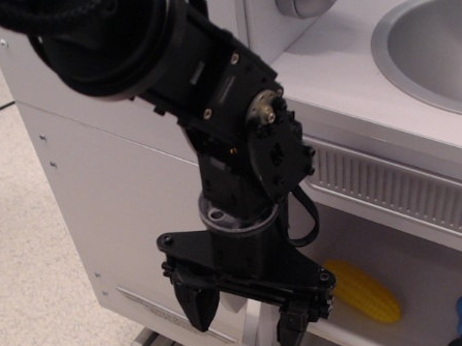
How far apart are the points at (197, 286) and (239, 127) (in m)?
0.135
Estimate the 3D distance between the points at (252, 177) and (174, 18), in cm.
10.5
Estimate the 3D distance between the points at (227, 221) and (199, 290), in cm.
7.2
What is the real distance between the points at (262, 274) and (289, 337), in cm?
4.9
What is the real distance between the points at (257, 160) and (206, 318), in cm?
15.5
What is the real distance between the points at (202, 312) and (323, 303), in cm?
7.9
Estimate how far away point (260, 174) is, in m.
0.270
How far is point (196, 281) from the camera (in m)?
0.357
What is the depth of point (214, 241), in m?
0.321
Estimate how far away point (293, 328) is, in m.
0.353
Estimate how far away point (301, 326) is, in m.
0.350
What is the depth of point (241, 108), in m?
0.243
